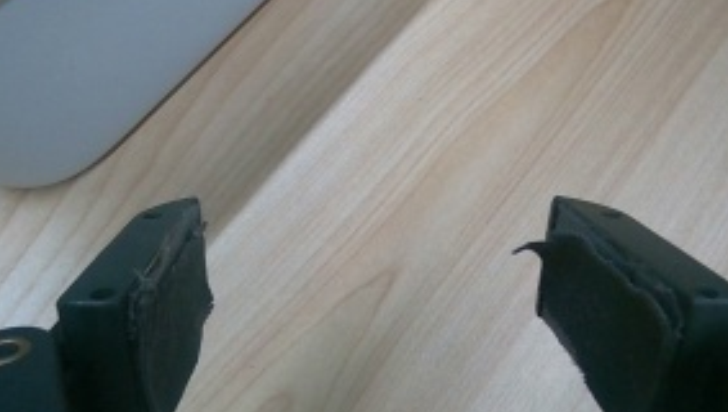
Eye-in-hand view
(1) For this photo, is the spot at (567,50) or the spot at (497,240) closer to the camera?
Solution: the spot at (497,240)
(2) Which of these two is further from the camera: the spot at (523,86), the spot at (325,274)?
Solution: the spot at (523,86)
(3) Estimate the distance from the camera to the counter at (407,91). (in inches) Round it.
Solution: roughly 8 inches
(4) Any idea how far the spot at (312,109) is from the spot at (325,274)? (in inches) Round it.
Solution: roughly 2 inches
(5) Quick sanity check: the spot at (312,109) more than 3.5 inches out from the camera?
Solution: yes
(6) Compute the depth of the spot at (510,212) in camera coordinates. (in inches) Round it.
Solution: roughly 7 inches
(7) Say the depth of the spot at (294,354). (in inches) Round it.
Solution: roughly 6 inches
